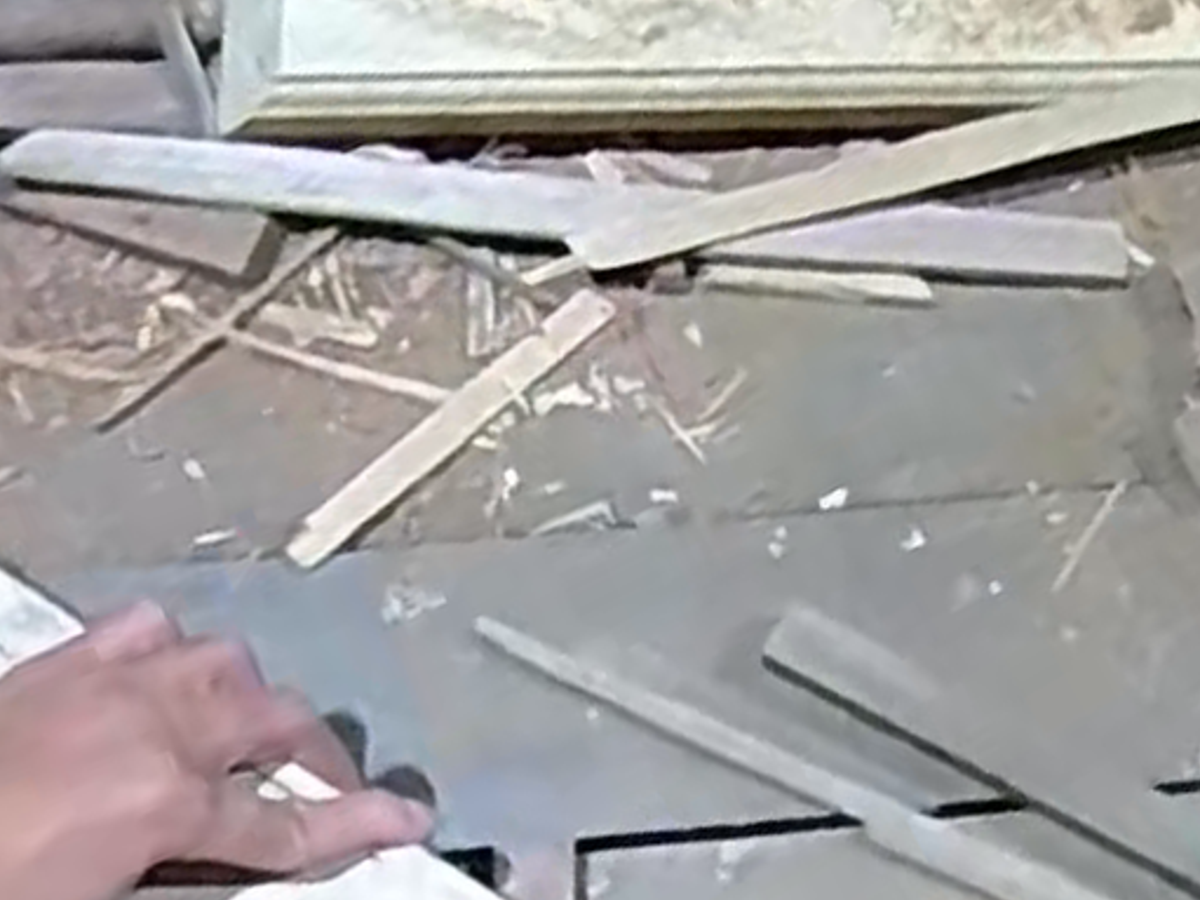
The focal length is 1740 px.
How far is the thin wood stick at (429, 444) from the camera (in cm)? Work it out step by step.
Endpoints: (293, 560), (605, 297)
Real size ≈ 14.2 cm
Size in pixels = √((605 − 293)² + (560 − 297)²) = 408 px
Distance from the camera = focal length × real size / size in pixels = 1740 × 14.2 / 408 = 60.6 cm
